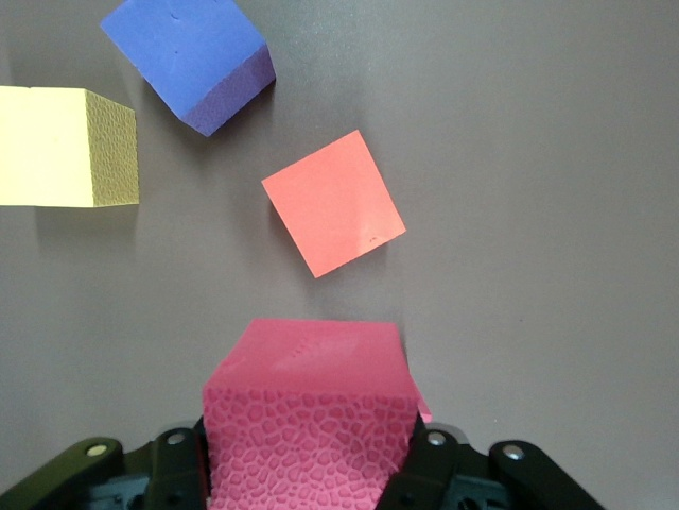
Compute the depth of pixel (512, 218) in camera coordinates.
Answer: 0.297m
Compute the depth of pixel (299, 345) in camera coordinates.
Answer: 0.142m
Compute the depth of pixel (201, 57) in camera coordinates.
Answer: 0.210m
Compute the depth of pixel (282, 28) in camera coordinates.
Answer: 0.266m
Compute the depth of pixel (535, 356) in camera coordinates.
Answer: 0.315m
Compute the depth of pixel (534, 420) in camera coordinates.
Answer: 0.324m
